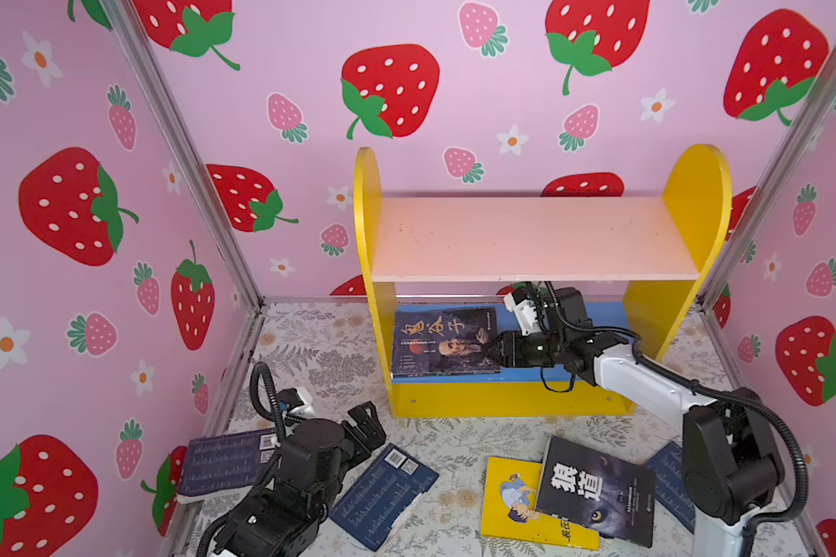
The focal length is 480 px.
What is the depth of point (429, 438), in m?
0.99
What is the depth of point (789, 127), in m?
0.94
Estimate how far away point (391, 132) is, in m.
0.95
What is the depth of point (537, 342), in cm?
82.4
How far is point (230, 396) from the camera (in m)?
1.10
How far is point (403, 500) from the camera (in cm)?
89.5
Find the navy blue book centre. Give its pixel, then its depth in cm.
(395, 481), 91.9 cm
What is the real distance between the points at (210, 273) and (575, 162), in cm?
83.0
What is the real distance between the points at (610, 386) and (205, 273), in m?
0.89
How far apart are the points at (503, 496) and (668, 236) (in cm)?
53.8
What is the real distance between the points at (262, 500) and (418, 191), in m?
0.73
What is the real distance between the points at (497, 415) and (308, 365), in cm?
45.5
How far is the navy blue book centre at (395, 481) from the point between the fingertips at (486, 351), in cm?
30.8
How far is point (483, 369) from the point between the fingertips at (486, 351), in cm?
4.3
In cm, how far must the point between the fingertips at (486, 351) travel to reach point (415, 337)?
14.4
